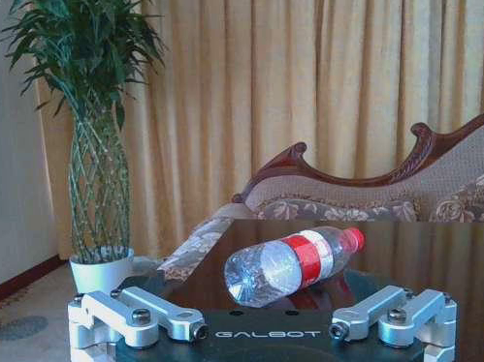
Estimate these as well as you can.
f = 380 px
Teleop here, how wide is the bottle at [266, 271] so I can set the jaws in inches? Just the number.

2.3

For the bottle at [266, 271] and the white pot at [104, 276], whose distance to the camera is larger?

white pot

